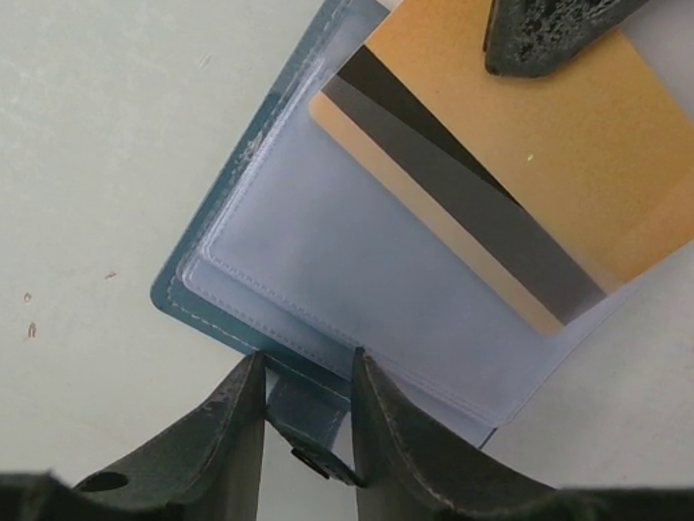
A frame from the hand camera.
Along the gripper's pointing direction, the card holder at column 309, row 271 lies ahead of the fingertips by 1.3 cm.
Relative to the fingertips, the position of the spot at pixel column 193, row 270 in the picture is higher.
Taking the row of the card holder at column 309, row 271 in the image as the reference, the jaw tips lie below it.
